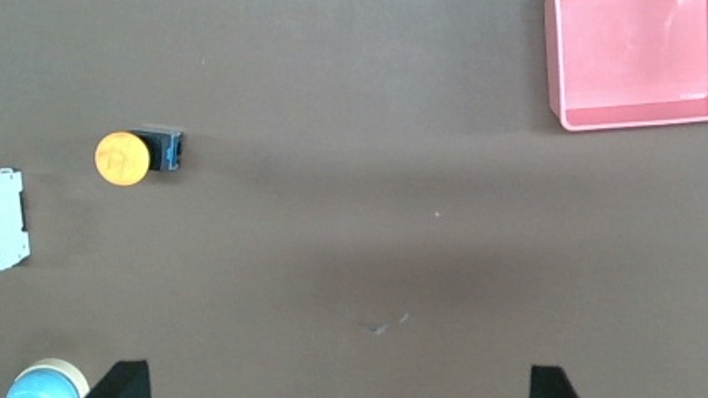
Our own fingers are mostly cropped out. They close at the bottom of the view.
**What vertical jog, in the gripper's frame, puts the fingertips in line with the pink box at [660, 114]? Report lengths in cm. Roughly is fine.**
5 centimeters up.

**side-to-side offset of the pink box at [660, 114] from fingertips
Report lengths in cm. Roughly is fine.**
22 centimeters to the right.

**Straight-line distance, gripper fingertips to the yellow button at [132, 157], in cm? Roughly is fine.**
35 centimeters.

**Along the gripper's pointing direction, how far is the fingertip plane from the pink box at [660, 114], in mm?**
331 millimeters.

